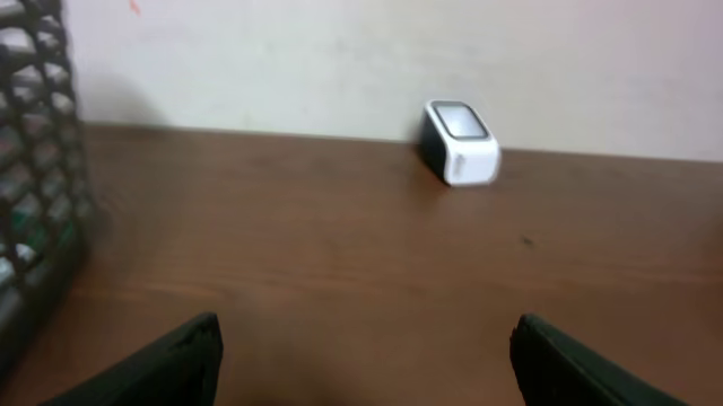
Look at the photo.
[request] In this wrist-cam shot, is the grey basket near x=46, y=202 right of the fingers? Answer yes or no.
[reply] No.
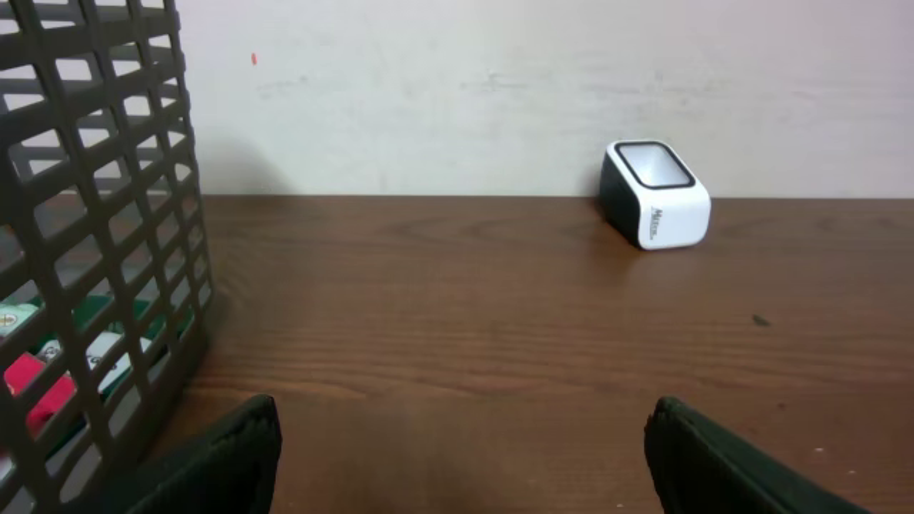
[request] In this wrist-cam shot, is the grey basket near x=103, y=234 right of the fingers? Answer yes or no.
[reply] No.
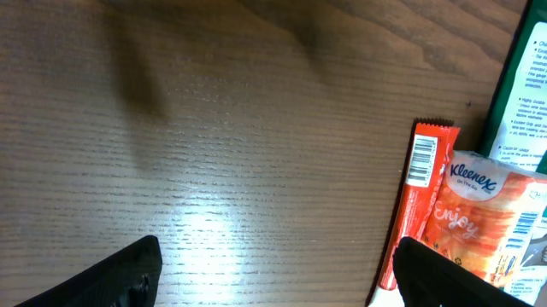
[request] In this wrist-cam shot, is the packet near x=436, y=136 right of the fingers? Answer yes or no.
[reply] Yes.
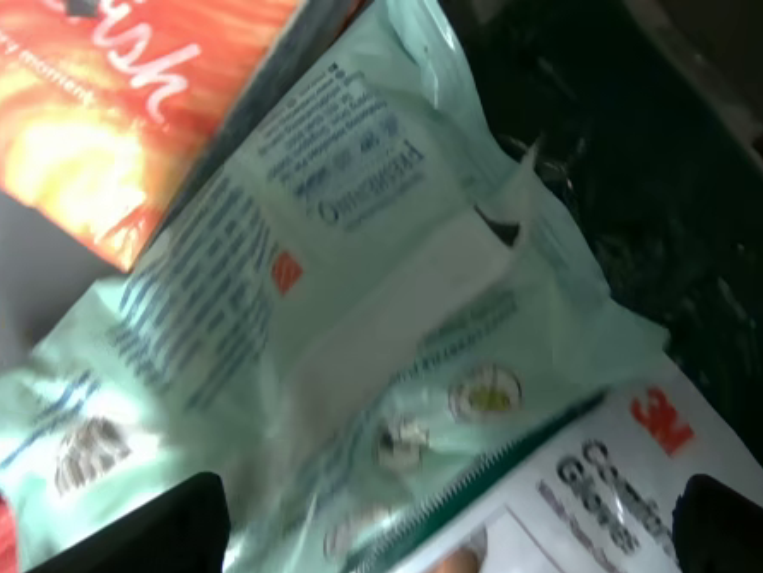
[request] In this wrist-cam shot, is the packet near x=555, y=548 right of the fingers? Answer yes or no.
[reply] Yes.
